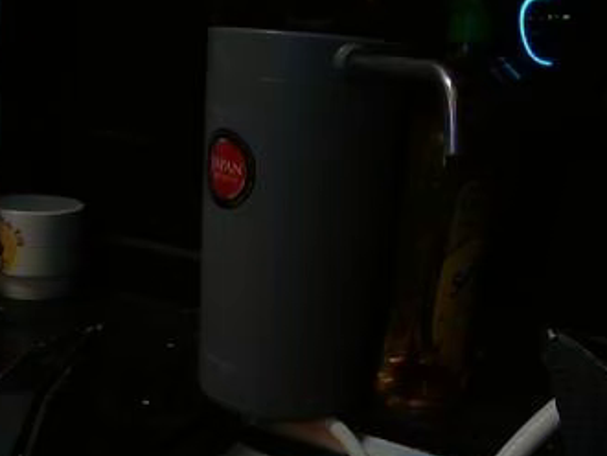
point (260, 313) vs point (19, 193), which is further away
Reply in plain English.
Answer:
Point (19, 193) is further away.
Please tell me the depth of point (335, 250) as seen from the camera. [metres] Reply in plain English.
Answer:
Estimated at 0.450 meters.
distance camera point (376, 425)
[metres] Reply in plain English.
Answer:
Depth: 0.486 meters.
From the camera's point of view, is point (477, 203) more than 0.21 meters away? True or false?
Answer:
True.
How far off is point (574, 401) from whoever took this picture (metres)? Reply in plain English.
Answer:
The depth is 0.101 meters.
